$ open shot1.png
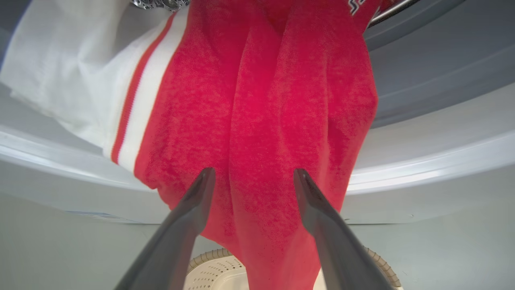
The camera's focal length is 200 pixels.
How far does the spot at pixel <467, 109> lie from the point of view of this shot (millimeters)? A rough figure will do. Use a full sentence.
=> From where the picture was taken, the spot at pixel <467, 109> is about 110 mm away.
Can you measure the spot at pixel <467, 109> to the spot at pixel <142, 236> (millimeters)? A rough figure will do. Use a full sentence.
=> The real-world distance between the spot at pixel <467, 109> and the spot at pixel <142, 236> is approximately 432 mm.
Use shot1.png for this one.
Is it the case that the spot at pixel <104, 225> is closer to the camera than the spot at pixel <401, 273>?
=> yes
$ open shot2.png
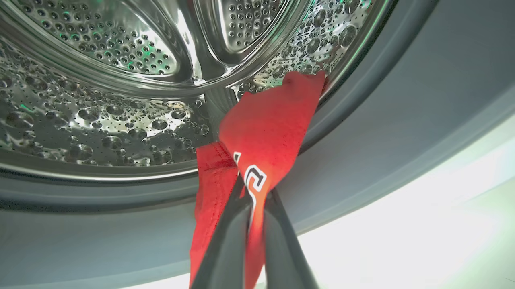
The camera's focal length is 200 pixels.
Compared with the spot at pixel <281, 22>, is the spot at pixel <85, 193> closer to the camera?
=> yes
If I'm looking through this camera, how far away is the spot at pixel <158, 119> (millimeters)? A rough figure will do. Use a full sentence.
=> The depth of the spot at pixel <158, 119> is 349 mm.
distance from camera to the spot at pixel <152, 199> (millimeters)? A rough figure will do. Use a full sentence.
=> In this image, the depth of the spot at pixel <152, 199> is roughly 178 mm.
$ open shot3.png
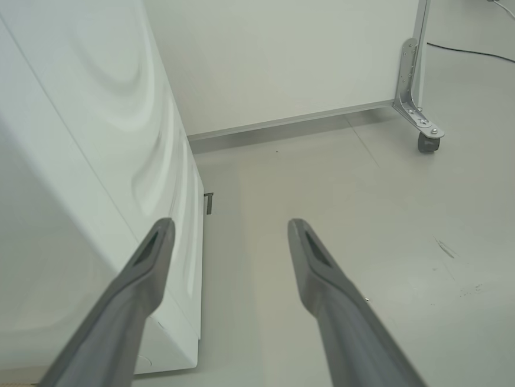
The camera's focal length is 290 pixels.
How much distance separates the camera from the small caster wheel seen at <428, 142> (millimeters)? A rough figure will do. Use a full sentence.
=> The distance between the camera and the small caster wheel seen at <428, 142> comes out to 769 mm.
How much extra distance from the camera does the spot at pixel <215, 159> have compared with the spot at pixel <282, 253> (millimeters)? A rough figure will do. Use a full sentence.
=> Measured from the camera, the spot at pixel <215, 159> sits behind the spot at pixel <282, 253> by 330 mm.
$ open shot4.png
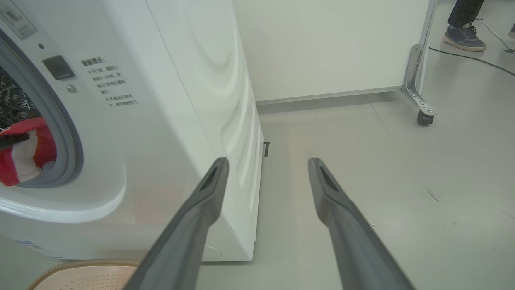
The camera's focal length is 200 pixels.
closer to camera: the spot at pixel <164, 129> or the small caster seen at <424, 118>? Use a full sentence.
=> Depth-wise, of the spot at pixel <164, 129> and the small caster seen at <424, 118>, the nearer is the spot at pixel <164, 129>.
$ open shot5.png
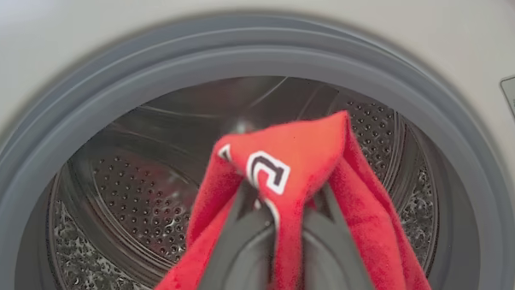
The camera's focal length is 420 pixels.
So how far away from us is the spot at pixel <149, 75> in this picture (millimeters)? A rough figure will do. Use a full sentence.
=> In this image, the depth of the spot at pixel <149, 75> is roughly 190 mm.
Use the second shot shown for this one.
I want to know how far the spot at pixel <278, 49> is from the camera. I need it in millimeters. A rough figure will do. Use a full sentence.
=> The distance between the lens and the spot at pixel <278, 49> is 362 mm.
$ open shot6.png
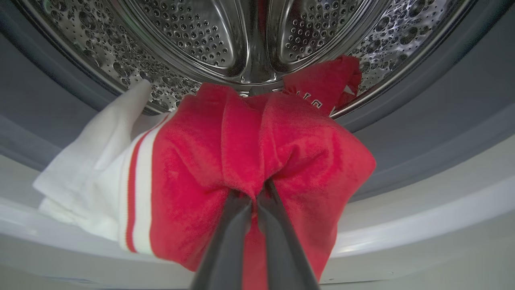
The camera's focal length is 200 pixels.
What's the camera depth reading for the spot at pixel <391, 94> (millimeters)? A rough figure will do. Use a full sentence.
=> The camera is separated from the spot at pixel <391, 94> by 160 mm.
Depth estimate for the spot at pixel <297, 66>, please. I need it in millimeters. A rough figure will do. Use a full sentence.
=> The depth of the spot at pixel <297, 66> is 420 mm.
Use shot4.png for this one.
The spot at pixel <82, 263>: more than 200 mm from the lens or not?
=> yes
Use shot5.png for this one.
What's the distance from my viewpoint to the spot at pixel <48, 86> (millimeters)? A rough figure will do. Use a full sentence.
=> The image puts the spot at pixel <48, 86> at a depth of 191 mm.
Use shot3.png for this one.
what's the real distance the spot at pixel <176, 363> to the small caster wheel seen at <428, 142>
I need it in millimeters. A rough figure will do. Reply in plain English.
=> Straight-line distance, the spot at pixel <176, 363> to the small caster wheel seen at <428, 142>: 745 mm.
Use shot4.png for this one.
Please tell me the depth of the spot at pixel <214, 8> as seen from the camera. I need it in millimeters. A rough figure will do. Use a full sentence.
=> The image puts the spot at pixel <214, 8> at a depth of 382 mm.
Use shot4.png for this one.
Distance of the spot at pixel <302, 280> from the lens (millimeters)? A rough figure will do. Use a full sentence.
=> Relative to the camera, the spot at pixel <302, 280> sits at a depth of 412 mm.
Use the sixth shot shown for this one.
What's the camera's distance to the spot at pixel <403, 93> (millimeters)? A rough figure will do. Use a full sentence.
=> Seen from the camera, the spot at pixel <403, 93> lies at a depth of 152 mm.
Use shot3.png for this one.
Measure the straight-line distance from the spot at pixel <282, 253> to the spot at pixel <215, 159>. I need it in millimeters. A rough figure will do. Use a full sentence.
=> The 3D distance between the spot at pixel <282, 253> and the spot at pixel <215, 159> comes to 447 mm.
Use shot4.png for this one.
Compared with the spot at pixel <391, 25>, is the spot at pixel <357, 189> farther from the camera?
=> no
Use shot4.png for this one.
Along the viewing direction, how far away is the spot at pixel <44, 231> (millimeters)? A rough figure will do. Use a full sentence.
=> The spot at pixel <44, 231> has a depth from the camera of 392 mm.
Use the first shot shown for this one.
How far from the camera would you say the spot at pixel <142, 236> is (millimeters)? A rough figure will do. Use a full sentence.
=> The image puts the spot at pixel <142, 236> at a depth of 338 mm.
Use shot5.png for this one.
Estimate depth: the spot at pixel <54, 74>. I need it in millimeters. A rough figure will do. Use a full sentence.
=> In camera coordinates, the spot at pixel <54, 74> has a depth of 189 mm.
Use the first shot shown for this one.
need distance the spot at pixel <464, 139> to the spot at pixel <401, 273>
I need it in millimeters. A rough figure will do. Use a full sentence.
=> The spot at pixel <464, 139> and the spot at pixel <401, 273> sit about 403 mm from each other.
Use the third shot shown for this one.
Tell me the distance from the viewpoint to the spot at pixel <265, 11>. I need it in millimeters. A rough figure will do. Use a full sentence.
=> The depth at the spot at pixel <265, 11> is 696 mm.
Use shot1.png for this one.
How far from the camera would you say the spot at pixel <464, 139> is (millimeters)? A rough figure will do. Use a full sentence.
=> The depth at the spot at pixel <464, 139> is 116 mm.
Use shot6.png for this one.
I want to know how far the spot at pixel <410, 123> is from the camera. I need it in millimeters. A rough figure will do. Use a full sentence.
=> The range from the camera to the spot at pixel <410, 123> is 135 mm.
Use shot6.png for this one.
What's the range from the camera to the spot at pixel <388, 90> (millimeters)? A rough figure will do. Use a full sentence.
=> Relative to the camera, the spot at pixel <388, 90> sits at a depth of 163 mm.
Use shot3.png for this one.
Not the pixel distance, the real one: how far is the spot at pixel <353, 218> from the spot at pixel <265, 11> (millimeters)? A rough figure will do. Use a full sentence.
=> The distance from the spot at pixel <353, 218> to the spot at pixel <265, 11> is 501 mm.
